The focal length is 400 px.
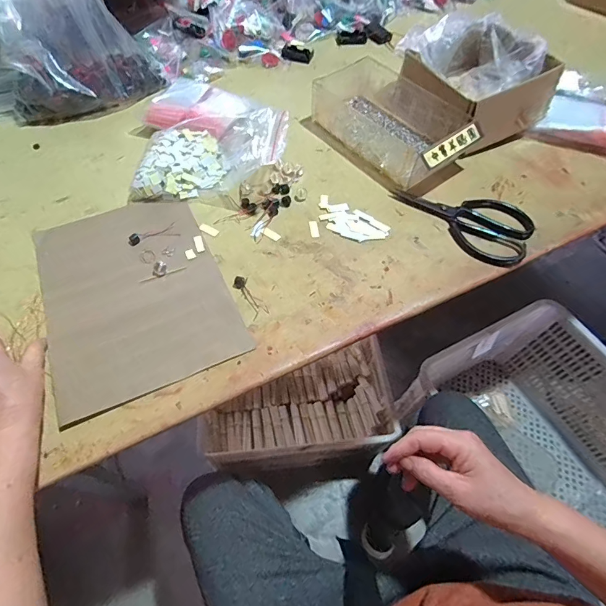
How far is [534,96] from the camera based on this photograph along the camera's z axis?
25.13 inches

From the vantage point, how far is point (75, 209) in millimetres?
536

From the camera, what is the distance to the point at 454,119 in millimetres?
601

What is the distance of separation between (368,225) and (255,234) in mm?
154

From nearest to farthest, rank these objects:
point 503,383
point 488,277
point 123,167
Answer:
point 488,277 < point 123,167 < point 503,383

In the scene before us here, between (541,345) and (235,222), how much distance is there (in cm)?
93.8

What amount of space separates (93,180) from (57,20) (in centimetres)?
25.3

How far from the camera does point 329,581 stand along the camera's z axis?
522 millimetres

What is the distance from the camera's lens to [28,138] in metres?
0.610

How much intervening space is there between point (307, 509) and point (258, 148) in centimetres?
90.3

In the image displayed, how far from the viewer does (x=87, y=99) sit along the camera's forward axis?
622 mm

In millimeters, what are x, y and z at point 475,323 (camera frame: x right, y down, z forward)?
(557, 61, 1348)

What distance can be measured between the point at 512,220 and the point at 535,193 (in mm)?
80

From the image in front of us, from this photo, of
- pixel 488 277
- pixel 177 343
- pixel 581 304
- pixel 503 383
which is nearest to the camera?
pixel 177 343

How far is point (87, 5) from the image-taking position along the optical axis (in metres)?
0.584

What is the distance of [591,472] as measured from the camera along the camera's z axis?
1.123m

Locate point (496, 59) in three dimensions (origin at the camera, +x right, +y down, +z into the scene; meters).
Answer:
(0.320, -0.408, 0.667)

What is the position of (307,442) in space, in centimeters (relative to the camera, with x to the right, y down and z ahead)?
(0.7, 31.7, 94.2)

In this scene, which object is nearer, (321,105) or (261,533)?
(261,533)

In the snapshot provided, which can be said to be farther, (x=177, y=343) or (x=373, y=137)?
(x=373, y=137)

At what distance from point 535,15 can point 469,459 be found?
113.1cm

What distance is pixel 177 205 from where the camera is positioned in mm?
550
